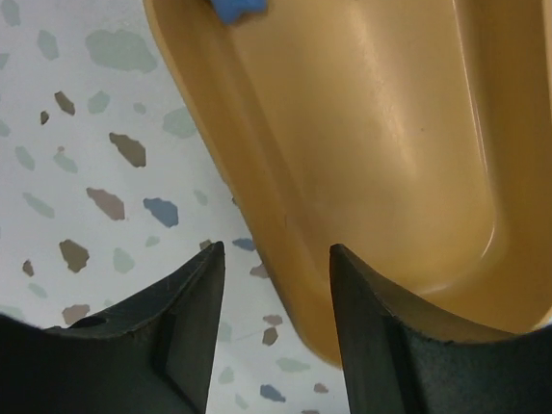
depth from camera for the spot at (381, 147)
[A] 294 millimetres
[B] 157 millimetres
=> B
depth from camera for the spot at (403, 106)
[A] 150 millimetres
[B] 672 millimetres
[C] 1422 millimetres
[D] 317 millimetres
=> A
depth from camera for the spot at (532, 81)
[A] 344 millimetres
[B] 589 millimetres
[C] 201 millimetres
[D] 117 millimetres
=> D
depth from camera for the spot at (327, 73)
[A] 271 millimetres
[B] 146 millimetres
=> B
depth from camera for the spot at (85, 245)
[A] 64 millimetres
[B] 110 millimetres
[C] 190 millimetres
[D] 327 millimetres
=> C
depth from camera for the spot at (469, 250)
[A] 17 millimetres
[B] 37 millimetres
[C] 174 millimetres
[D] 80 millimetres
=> C
